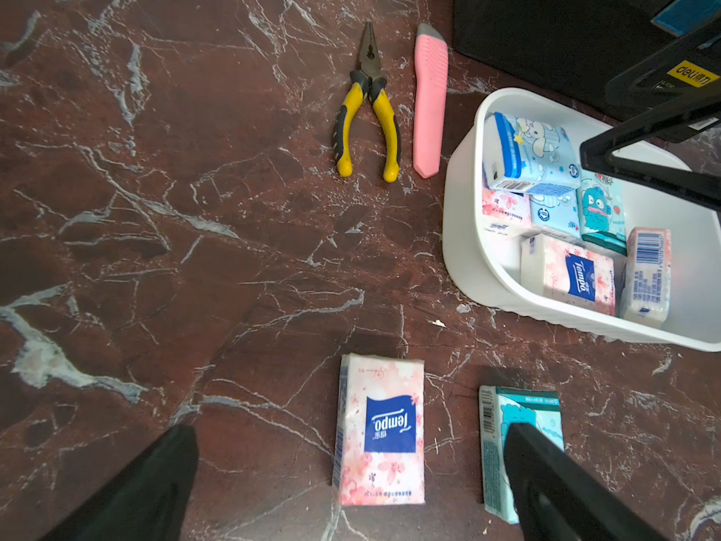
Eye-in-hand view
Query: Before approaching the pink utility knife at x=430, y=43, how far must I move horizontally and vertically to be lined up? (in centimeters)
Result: 7.9 centimeters right, 11.4 centimeters up
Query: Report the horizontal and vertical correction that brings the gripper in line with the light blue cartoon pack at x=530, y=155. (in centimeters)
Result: 13.8 centimeters right, 3.7 centimeters up
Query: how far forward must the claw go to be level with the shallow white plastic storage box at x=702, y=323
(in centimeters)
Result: 15.3 centimeters
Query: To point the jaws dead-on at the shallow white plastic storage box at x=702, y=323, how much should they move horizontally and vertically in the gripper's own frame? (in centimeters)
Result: 29.1 centimeters right, 8.3 centimeters down
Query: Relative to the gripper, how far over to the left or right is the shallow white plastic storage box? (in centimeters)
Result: 29.1 centimeters right
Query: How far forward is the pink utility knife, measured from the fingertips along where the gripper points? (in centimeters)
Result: 31.0 centimeters
